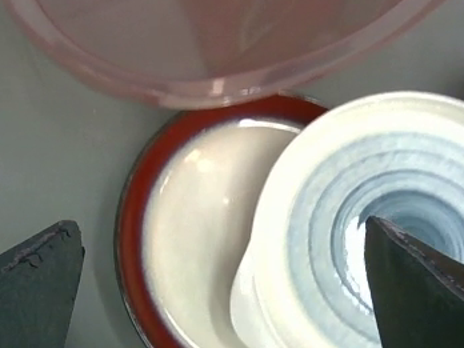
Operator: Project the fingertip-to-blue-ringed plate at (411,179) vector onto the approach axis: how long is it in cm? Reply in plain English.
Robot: Around 11.7 centimetres forward.
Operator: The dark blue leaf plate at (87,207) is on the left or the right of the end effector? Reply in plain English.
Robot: The camera can't see the dark blue leaf plate from here.
